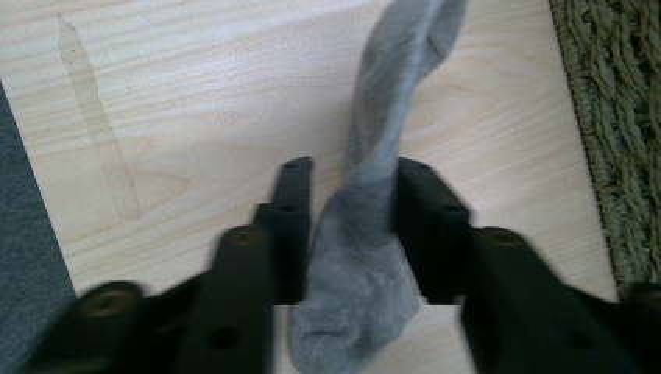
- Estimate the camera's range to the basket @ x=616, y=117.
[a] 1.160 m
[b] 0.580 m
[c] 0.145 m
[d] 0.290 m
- c
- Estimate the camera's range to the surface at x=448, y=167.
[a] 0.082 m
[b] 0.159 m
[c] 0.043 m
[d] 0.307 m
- b
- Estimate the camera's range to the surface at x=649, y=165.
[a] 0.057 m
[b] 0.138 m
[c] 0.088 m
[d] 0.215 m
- b
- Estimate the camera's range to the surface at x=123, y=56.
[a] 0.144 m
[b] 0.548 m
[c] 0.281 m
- a
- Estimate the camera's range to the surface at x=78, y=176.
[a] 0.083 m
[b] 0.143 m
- b
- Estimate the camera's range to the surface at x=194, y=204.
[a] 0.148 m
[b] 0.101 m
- a
